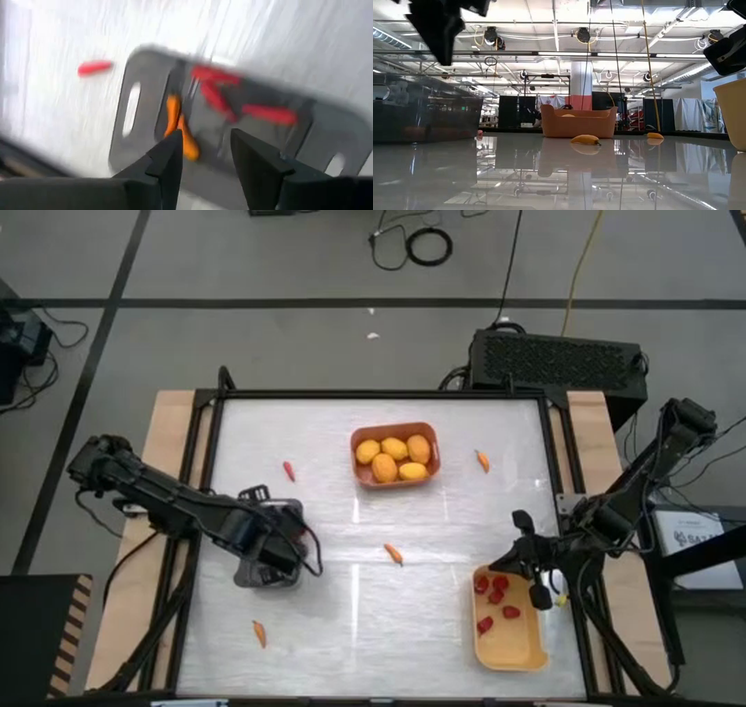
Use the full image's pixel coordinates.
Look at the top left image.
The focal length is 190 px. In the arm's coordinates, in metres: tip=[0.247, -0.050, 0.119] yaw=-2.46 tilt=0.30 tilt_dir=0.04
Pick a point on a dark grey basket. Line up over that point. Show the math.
Dark grey basket: pixel (130, 111)
Going straight down, the gripper lands at: (221, 106)
Offset right in the picture ≈ -0.125 m
Offset up in the picture ≈ -0.012 m
Picture right, in the arm's axes = (cos(yaw), sin(yaw)) = (cos(-2.46), sin(-2.46)) = (-0.777, -0.630)
Picture up, in the arm's axes = (-sin(yaw), cos(yaw)) = (0.630, -0.777)
Move = offset right * picture right + offset up * picture up = -0.125 * (-0.777, -0.630) + (-0.012) * (0.630, -0.777) = (0.090, 0.088) m
Goal = tip + move = (0.247, -0.050) + (0.090, 0.088) = (0.337, 0.038) m
Distance to move = sqrt(0.090^2 + 0.088^2) = 0.126 m
Lined up to begin with (within 0.02 m)? 0.126 >= 0.02, so no
